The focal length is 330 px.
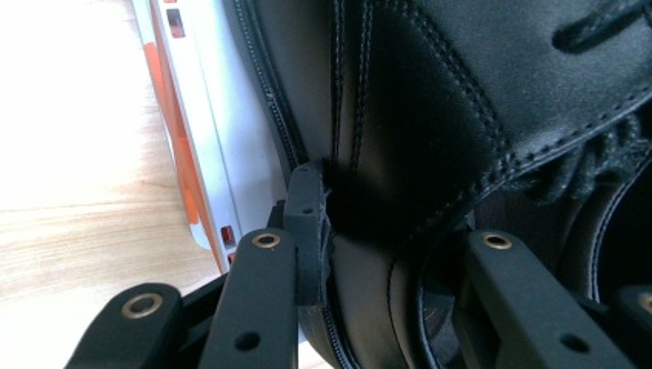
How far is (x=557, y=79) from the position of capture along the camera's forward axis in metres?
0.076

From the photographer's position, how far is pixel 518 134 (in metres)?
0.065

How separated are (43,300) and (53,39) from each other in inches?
7.55

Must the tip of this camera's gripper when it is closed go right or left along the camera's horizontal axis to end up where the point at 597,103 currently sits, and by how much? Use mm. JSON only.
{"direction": "right", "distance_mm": 42}

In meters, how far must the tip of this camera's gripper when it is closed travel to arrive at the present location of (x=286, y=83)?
0.049

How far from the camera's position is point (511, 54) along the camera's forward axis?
0.075m

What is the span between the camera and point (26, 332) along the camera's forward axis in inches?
9.77

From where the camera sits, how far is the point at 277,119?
5.21 inches

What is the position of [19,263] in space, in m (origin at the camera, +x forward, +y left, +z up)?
(0.241, 0.223, -0.057)

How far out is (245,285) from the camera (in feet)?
0.205

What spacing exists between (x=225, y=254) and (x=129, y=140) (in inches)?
7.53

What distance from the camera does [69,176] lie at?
248 millimetres

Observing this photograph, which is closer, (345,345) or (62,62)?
(345,345)

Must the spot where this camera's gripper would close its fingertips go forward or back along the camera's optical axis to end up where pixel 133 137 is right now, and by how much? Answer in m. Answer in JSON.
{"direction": "forward", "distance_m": 0.151}

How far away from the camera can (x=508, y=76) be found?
6.7 centimetres

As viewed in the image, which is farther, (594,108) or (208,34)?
(208,34)

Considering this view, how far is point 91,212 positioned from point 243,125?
0.200 metres

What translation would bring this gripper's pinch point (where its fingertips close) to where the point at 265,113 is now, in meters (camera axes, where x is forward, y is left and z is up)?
(0.023, 0.034, 0.031)

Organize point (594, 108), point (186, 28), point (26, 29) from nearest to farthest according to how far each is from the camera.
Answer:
point (594, 108), point (186, 28), point (26, 29)

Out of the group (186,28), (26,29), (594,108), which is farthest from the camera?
(26,29)

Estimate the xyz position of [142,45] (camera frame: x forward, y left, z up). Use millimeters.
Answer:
(256, 142, 108)

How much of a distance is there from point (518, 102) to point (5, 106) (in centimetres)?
30.6

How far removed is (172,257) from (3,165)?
13.3 centimetres

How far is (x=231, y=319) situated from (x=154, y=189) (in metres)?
0.255

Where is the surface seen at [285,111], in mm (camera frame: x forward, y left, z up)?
(131, 16, 29)

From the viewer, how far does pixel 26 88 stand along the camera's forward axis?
9.07 inches

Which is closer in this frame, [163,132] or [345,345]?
[345,345]
